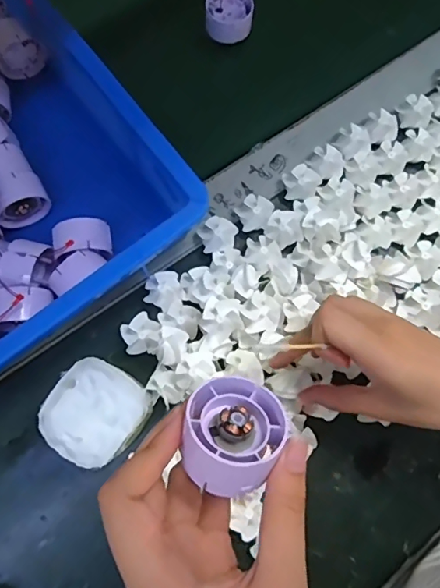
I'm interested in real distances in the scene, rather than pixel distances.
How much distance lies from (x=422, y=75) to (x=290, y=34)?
94.5cm

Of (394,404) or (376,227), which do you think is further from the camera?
(376,227)

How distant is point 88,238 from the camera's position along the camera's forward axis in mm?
371

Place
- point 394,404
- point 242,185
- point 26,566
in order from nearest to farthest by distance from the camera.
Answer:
point 394,404
point 26,566
point 242,185

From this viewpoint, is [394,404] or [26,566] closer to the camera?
[394,404]

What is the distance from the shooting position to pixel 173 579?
0.623ft

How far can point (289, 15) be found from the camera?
4.010ft

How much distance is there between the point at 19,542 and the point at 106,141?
34.4cm

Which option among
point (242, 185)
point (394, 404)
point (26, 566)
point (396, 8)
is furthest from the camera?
point (396, 8)

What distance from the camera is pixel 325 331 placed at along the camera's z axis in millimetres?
300

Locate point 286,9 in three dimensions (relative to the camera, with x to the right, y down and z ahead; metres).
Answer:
(0.175, -0.751, 1.204)

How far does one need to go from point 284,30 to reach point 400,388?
4.108 feet

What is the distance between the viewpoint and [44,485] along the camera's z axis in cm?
38.2

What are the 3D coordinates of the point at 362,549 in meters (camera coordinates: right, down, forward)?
(0.111, 0.198, 0.377)

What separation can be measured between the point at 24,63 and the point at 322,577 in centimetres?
51.5

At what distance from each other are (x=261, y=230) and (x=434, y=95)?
22.2 cm

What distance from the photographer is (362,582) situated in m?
0.37

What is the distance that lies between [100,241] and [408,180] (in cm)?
28.0

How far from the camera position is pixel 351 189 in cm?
41.9

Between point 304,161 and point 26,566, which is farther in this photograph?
point 304,161

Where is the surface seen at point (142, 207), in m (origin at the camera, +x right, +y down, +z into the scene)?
(-0.071, -0.081, 0.431)

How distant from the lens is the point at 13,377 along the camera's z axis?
39.3cm

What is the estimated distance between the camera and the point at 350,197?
417 mm
